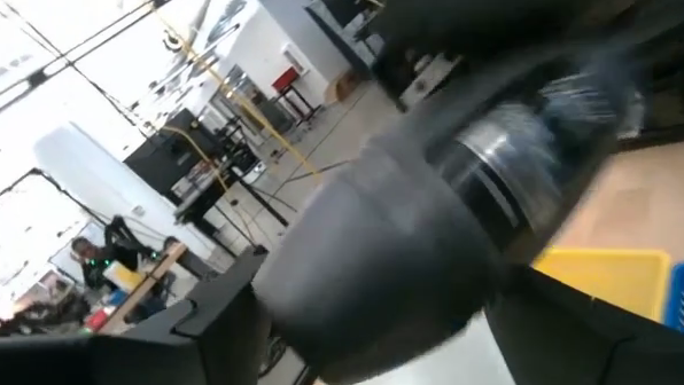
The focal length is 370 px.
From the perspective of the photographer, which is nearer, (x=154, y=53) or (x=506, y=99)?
(x=506, y=99)

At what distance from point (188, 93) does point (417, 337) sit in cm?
457.7

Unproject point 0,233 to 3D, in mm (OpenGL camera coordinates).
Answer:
(-3026, -362, -3269)

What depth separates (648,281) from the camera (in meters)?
0.297

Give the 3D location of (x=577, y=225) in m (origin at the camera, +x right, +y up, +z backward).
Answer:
(0.287, -0.040, -0.446)

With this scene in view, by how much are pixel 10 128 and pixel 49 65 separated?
649 millimetres

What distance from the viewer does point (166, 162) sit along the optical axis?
2.728 meters

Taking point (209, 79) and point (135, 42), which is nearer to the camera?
point (135, 42)

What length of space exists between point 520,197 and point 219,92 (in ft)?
14.884

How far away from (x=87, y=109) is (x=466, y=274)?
4241 millimetres

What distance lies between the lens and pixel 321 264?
0.247 feet

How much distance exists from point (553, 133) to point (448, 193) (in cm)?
2.6

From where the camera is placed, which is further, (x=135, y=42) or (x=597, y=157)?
(x=135, y=42)

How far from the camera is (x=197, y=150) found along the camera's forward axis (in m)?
2.708

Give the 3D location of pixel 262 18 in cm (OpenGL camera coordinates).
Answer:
(-93.8, 204.5, -439.4)

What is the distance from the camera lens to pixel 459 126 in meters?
0.076

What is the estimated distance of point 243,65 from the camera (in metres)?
4.482

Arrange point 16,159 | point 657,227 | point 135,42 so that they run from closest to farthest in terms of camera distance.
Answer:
point 657,227, point 16,159, point 135,42

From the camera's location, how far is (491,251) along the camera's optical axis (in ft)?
0.241

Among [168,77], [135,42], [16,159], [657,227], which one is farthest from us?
[168,77]

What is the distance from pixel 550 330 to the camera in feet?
0.238

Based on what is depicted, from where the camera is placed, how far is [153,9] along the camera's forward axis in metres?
3.731

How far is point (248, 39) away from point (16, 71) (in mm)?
2234
